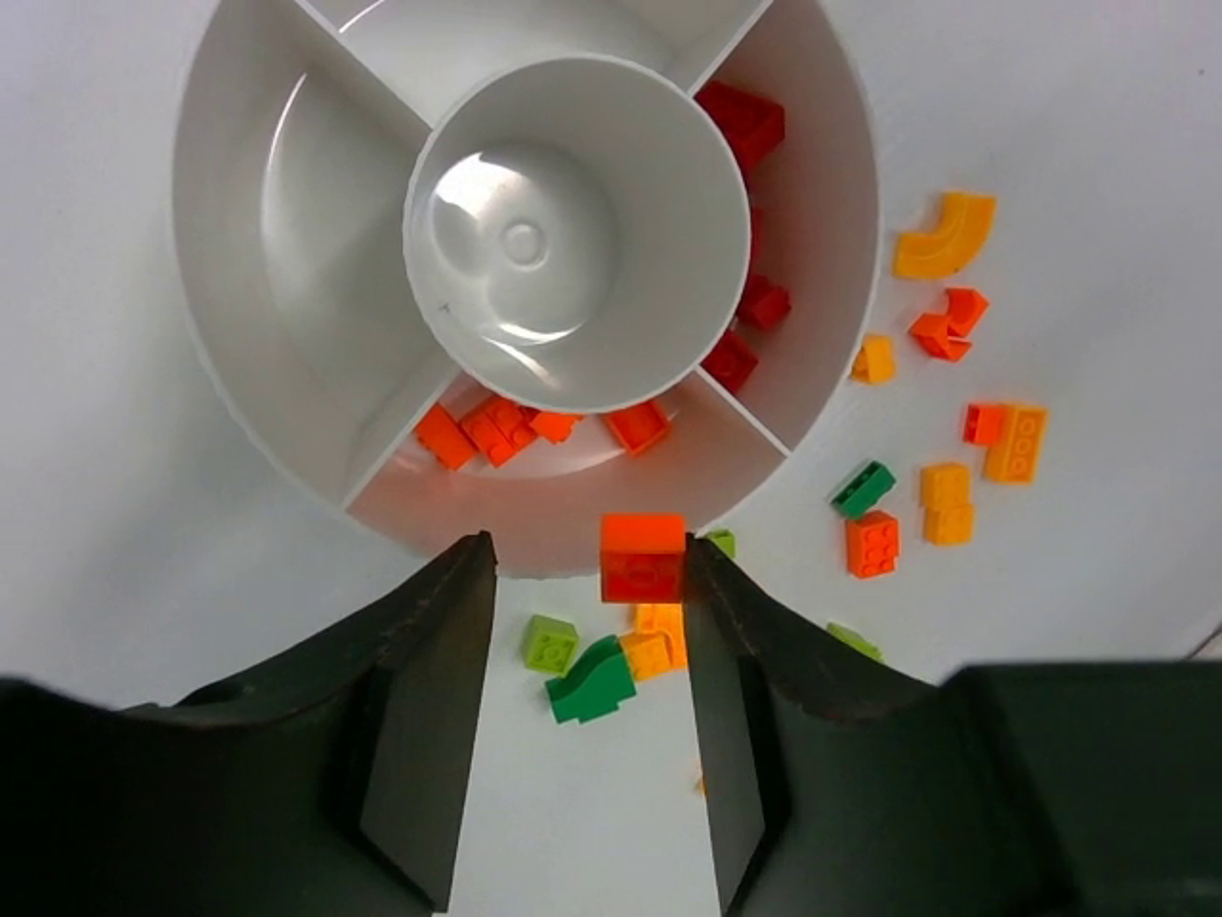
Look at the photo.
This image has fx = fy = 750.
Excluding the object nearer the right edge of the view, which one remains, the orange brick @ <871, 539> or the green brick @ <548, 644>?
the green brick
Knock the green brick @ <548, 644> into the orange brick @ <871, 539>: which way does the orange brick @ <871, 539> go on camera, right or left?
right
